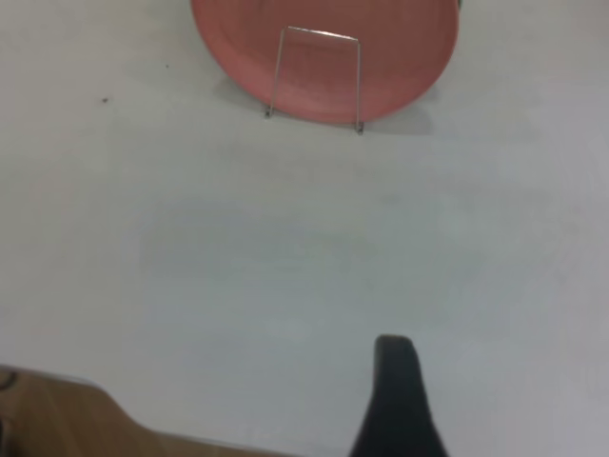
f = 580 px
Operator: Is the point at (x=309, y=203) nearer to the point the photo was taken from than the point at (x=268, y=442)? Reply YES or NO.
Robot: NO
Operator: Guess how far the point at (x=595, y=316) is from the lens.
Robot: 17.5 inches
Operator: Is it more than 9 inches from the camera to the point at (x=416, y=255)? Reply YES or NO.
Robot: YES
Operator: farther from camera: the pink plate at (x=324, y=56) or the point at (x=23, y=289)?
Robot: The pink plate at (x=324, y=56)
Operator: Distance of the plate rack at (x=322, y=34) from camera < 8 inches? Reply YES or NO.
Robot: NO
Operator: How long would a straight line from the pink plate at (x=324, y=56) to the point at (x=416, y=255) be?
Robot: 7.6 inches
